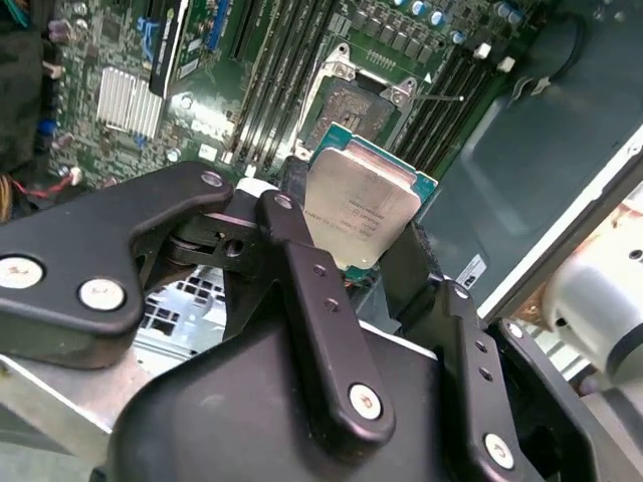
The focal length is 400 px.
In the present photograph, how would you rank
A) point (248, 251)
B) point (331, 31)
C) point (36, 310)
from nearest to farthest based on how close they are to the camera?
1. point (36, 310)
2. point (248, 251)
3. point (331, 31)

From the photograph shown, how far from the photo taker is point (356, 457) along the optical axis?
58mm

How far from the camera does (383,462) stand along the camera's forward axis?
0.06m

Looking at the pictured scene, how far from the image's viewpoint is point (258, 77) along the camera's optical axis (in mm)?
291

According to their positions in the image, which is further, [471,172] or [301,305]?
[471,172]

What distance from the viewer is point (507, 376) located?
0.10m

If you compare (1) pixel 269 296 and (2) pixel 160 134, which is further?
(2) pixel 160 134

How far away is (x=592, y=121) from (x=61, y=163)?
0.38 m

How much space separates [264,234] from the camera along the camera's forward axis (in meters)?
0.10

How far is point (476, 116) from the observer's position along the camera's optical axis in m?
0.31

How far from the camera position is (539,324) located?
1.456 ft

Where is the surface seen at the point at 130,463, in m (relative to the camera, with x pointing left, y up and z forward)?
(0.023, -0.027, 0.047)

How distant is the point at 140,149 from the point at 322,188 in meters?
0.24

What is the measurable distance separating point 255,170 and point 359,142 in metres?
0.20

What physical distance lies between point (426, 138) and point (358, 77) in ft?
0.23

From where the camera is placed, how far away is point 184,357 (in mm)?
343

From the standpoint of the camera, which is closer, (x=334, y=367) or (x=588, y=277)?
(x=334, y=367)

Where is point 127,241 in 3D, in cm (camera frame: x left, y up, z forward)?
(3.5, 0.0, 7.2)

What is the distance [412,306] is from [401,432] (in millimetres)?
62

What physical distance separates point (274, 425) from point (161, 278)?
51 mm

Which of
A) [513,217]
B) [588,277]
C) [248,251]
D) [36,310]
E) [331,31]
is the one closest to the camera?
[36,310]

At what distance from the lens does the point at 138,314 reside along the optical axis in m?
0.06

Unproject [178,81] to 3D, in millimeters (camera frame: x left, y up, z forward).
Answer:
(87, 97, 245)
